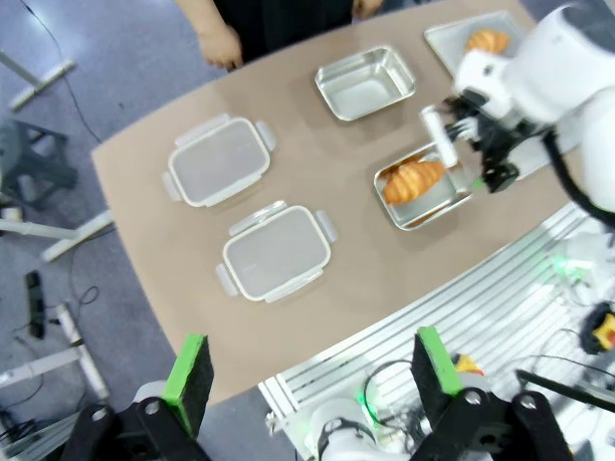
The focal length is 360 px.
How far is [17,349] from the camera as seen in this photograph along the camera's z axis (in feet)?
4.951

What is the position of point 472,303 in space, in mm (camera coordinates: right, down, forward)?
(410, 180, 828)

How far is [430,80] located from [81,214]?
1681mm

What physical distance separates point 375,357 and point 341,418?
0.177 m

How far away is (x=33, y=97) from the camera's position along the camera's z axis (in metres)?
1.641

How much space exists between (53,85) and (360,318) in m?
2.127

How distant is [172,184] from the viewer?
27.25 inches

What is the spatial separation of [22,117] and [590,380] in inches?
114.88

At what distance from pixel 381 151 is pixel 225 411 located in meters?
1.369

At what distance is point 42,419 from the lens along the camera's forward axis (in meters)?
1.497

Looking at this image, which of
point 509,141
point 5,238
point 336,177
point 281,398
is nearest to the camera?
point 509,141

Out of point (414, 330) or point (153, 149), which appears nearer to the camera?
point (153, 149)

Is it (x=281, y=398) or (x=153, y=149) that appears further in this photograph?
(x=281, y=398)

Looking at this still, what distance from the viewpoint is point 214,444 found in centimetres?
148.3

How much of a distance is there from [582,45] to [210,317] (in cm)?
70.5

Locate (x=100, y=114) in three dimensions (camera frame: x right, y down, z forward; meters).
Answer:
(-1.090, -0.615, 1.647)

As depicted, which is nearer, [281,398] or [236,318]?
[236,318]

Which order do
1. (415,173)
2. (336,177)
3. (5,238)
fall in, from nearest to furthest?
(415,173)
(336,177)
(5,238)

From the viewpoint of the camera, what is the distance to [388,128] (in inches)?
28.47

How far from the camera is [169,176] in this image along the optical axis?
69.3 centimetres

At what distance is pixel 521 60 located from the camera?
0.305 metres

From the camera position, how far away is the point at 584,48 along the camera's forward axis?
0.223 m

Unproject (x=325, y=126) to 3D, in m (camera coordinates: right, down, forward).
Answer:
(0.035, -0.212, 0.719)
